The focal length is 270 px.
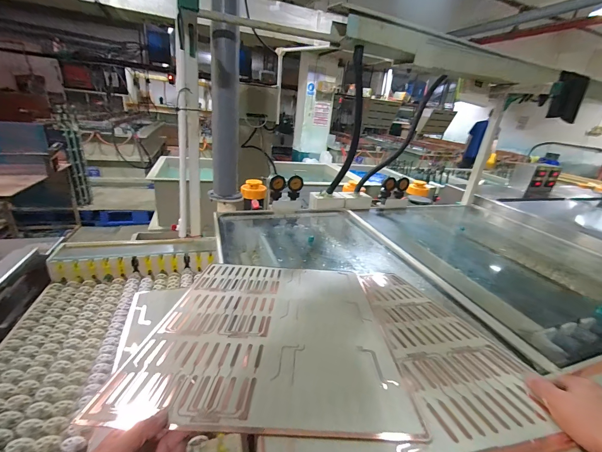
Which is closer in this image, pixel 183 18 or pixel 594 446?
pixel 594 446

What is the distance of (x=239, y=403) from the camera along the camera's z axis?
0.355 meters

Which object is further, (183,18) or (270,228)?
(270,228)

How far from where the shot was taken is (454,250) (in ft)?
3.708

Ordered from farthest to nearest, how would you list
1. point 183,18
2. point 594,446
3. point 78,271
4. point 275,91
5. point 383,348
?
point 275,91 → point 78,271 → point 183,18 → point 383,348 → point 594,446

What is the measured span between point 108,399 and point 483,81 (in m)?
1.902

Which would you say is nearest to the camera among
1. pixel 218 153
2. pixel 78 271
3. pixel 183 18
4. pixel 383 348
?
pixel 383 348

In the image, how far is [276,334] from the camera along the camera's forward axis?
49.2cm

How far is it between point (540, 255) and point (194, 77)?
1.757 meters

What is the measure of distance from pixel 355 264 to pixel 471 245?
63.8 cm

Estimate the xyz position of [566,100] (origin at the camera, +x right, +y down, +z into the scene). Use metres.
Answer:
(1.457, -0.690, 1.472)

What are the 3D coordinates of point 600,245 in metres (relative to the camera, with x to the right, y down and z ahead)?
(1.382, 0.092, 1.236)

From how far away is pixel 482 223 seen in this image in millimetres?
1648

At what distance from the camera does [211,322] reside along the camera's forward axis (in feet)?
1.722

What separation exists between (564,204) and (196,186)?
2.260 m

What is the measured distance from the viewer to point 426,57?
1.101m

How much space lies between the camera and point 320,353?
0.450 meters

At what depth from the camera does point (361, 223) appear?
1.195 metres

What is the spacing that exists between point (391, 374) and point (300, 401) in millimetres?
147

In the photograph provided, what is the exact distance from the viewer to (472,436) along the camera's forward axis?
32.1 centimetres

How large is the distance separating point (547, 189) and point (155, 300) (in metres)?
2.635

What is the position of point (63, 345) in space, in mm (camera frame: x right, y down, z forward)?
(-630, 316, 710)
